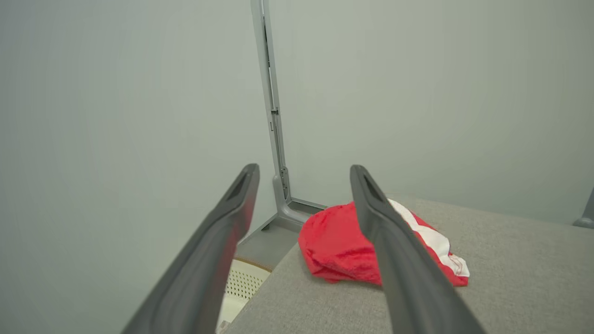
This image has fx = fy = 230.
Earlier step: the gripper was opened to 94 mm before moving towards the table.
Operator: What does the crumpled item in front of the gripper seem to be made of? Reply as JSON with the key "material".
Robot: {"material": "fabric"}
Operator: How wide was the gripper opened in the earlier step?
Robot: 94 mm
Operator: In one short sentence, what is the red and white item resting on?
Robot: The red and white item is resting on a grey surface.
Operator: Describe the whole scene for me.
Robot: Two dark grey gripper fingers reach in from the bottom of the view towards a crumpled red and white cloth on a grey surface. Behind it are plain pale panels with a metal frame where they meet. Part of an off-white perforated object shows beside the surface, near the left finger.
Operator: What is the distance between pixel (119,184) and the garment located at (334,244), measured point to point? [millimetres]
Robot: 472 millimeters
